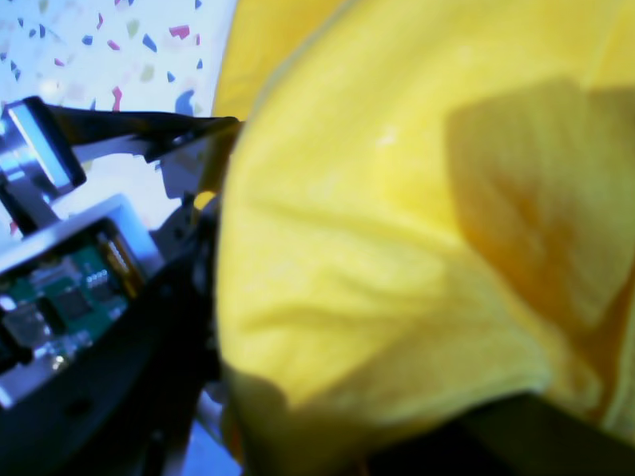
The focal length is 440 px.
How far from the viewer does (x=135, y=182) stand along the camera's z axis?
28.7cm

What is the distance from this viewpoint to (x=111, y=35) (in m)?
0.314

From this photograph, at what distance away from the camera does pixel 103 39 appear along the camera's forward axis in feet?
1.038

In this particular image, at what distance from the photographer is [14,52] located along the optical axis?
13.61 inches

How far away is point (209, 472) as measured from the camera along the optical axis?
0.239 m

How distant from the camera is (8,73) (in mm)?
346

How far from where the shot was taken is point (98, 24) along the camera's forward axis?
319 mm

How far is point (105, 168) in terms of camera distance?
0.298 meters

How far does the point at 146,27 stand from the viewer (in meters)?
0.304
